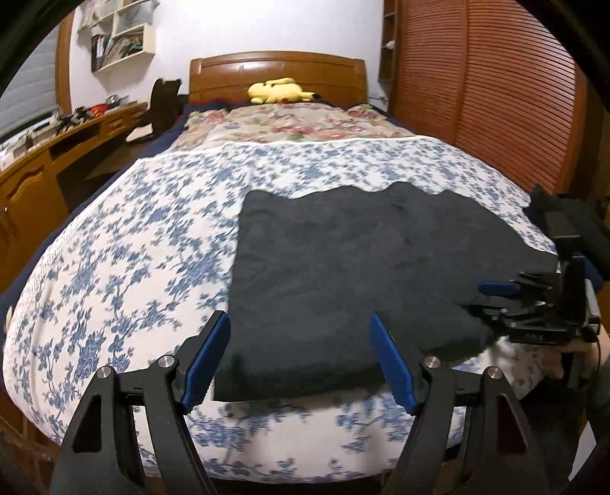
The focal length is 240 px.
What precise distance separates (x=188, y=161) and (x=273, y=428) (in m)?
0.70

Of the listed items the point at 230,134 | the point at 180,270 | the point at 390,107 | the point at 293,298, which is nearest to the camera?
the point at 293,298

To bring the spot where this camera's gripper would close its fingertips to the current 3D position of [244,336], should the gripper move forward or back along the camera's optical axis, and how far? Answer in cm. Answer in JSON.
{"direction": "forward", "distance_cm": 3.1}

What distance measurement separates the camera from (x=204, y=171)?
0.53m

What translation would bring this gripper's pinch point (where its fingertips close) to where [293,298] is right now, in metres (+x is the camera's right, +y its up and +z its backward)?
(-0.005, -0.001, -0.068)

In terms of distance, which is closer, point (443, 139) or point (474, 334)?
point (474, 334)

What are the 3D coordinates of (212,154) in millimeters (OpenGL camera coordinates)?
(-269, 314, -641)

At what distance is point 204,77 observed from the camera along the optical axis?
4.096ft

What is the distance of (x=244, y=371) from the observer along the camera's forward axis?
0.14 metres

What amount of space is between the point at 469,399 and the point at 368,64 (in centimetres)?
221.4

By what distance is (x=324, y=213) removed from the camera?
321 mm

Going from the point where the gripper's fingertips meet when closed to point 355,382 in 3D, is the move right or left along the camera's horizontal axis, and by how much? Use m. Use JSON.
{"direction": "right", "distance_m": 0.041}

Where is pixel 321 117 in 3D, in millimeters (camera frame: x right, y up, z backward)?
(128, 822, -1205)

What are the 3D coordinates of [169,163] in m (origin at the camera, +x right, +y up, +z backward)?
(-0.399, 0.286, -0.604)

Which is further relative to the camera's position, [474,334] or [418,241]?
[418,241]

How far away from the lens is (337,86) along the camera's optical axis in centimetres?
146.7

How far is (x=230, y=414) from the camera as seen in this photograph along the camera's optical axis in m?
0.14

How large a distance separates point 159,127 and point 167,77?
2.662ft

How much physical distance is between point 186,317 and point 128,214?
1.084 ft

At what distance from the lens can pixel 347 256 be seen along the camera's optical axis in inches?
9.88

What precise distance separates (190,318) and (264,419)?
0.411 ft

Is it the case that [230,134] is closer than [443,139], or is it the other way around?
[230,134]

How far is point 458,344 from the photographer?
0.17 m

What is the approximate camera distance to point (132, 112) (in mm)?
1127

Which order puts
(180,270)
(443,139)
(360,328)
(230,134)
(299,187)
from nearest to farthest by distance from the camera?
(360,328) < (180,270) < (299,187) < (230,134) < (443,139)

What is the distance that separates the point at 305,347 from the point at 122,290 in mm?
240

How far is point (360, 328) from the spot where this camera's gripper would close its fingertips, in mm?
65
